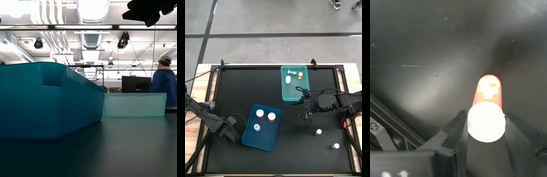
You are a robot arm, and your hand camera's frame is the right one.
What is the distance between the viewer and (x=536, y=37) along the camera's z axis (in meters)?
0.132

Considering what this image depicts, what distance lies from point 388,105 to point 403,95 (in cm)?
2.4

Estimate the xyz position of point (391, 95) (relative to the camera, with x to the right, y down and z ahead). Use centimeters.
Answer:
(-7.3, 0.7, 18.1)

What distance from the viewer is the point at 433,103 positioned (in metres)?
0.180

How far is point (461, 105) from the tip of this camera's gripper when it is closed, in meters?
0.069

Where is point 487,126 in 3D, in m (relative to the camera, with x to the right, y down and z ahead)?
(0.018, 0.023, 0.097)

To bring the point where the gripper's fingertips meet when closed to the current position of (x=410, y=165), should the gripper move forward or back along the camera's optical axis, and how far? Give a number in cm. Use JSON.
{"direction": "back", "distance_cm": 7.2}

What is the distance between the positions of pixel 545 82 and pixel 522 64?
3.0 cm

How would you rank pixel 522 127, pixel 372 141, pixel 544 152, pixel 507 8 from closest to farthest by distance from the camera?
1. pixel 544 152
2. pixel 522 127
3. pixel 507 8
4. pixel 372 141

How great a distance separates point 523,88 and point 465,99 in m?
0.061

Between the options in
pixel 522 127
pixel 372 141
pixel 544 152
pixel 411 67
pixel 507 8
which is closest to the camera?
pixel 544 152

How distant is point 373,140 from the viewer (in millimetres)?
201

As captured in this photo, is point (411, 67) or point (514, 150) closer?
point (514, 150)

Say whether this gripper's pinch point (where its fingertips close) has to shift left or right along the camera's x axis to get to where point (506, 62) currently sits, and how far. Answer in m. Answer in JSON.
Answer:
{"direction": "right", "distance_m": 0.026}

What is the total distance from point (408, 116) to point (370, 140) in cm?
5.7

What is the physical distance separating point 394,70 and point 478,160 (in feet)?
0.499

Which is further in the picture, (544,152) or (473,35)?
(473,35)

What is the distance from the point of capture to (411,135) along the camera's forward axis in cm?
18.8

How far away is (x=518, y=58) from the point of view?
0.143m

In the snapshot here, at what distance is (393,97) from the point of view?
183 mm

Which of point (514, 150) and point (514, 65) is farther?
point (514, 65)

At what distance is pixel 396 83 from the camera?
0.175m

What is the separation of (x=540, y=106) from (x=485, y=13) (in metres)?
0.108

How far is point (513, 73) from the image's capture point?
150 mm

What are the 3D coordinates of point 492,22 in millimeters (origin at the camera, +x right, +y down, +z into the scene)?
(29, -56, 133)

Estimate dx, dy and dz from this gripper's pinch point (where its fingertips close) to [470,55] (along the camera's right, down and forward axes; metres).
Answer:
(-0.008, -0.051, 0.041)

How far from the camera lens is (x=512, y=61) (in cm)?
14.5
